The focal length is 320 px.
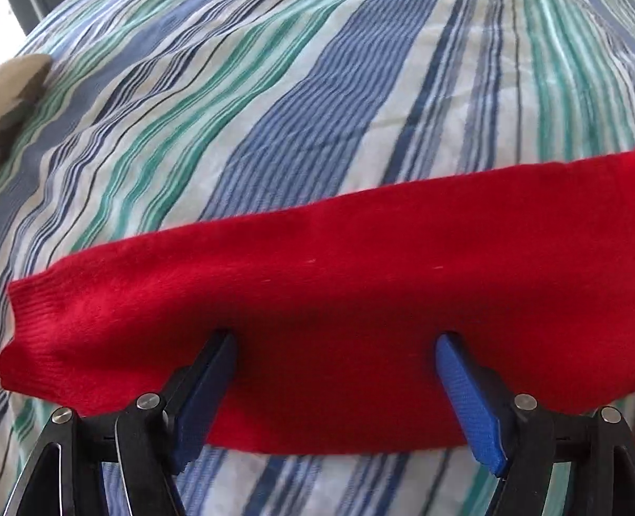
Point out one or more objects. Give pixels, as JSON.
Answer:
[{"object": "cuff", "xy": [37, 323]}]

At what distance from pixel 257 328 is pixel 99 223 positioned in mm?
102

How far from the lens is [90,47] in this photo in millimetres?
230

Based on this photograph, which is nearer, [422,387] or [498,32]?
[422,387]

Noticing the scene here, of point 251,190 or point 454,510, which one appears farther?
point 251,190

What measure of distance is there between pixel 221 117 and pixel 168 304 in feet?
0.336

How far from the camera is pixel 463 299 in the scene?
0.333ft

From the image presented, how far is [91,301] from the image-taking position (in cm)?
11.2

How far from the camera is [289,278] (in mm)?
107

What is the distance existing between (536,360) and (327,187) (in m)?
0.108

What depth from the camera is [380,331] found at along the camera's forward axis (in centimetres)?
10.3

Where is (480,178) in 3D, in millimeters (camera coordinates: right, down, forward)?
(70, -34, 124)

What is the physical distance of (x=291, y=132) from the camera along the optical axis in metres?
0.146

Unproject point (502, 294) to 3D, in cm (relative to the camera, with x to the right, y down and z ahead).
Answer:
(6.4, 1.3, 10.0)

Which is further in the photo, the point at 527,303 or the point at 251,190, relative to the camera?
the point at 251,190

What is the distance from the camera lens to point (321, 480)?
0.300 feet

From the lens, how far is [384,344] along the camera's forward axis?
103mm

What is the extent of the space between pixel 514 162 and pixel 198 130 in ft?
0.526
